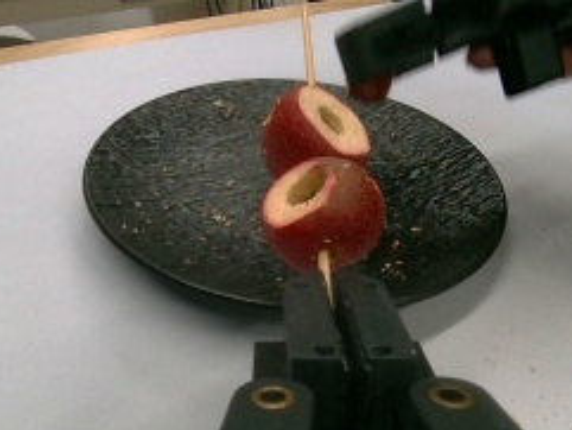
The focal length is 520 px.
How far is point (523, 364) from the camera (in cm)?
20.8
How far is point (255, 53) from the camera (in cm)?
42.4
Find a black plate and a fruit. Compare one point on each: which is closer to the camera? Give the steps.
Black plate: pixel (176, 174), depth: about 26.7 cm
Fruit: pixel (321, 205), depth: about 14.6 cm
Compare the depths: 14.6 < 26.7
Closer to the camera: fruit
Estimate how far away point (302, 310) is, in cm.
9.5
